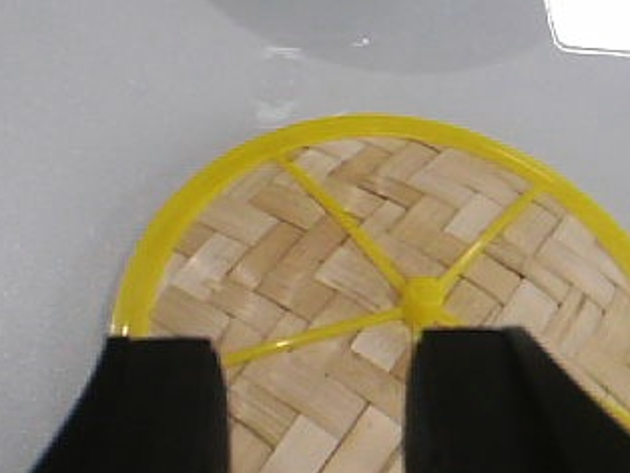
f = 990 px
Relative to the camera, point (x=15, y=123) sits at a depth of 0.427 m.
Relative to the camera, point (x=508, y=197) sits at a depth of 0.410 m.
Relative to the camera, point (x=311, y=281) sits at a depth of 0.367 m.
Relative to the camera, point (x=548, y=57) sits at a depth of 0.497 m.
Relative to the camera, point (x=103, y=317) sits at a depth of 0.381 m.
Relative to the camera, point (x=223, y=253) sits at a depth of 0.377 m.
